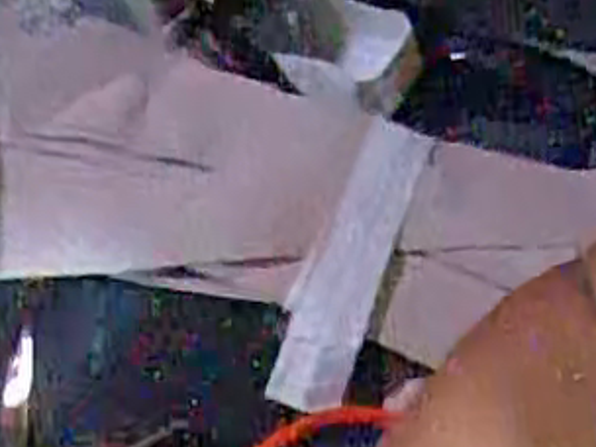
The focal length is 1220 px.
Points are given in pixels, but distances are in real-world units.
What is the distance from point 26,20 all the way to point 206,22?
0.351 feet

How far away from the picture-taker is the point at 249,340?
0.63 metres

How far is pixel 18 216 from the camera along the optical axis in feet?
2.18

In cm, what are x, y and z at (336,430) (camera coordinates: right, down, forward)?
(1.9, 10.5, 61.5)

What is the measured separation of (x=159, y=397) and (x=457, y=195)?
19.3 centimetres

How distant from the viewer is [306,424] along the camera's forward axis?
0.62 meters

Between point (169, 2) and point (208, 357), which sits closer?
point (208, 357)

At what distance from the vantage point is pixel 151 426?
61.1cm

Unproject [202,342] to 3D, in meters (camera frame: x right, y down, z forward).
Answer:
(-0.049, 0.061, 0.630)

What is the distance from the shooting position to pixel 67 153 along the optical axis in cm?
68.3

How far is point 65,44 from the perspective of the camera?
710 millimetres

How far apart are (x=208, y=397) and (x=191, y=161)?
14.2 centimetres

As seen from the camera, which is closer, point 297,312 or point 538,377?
point 538,377

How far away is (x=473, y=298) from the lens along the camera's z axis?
2.100ft

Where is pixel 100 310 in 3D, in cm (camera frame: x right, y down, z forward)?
(-10.2, 4.5, 63.8)

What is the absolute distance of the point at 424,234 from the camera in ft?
2.13

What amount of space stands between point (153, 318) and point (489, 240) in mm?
183

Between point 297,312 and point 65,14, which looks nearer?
point 297,312

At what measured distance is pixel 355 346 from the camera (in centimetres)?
63.0

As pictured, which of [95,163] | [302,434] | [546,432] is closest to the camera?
[546,432]

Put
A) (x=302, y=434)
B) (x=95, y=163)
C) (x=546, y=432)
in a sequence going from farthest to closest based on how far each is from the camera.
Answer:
(x=95, y=163) → (x=302, y=434) → (x=546, y=432)

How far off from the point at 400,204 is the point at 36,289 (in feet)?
0.65

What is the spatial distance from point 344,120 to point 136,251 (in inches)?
5.42
